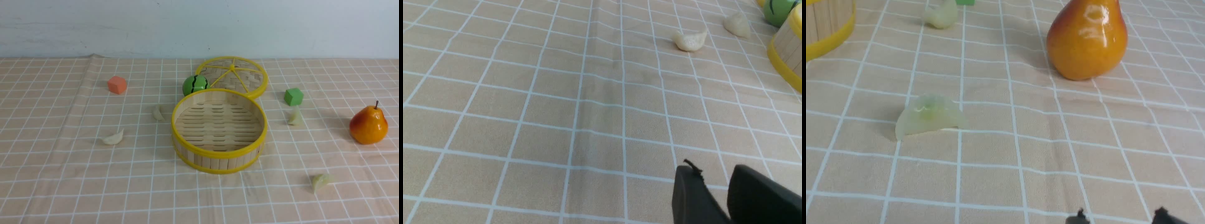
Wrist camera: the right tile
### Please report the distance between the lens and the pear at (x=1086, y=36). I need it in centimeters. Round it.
38 cm

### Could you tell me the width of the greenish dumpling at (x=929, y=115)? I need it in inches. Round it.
1 in

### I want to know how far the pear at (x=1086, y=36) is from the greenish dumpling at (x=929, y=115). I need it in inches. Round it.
7 in

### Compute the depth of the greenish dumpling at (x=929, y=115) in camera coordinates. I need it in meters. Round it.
0.31 m

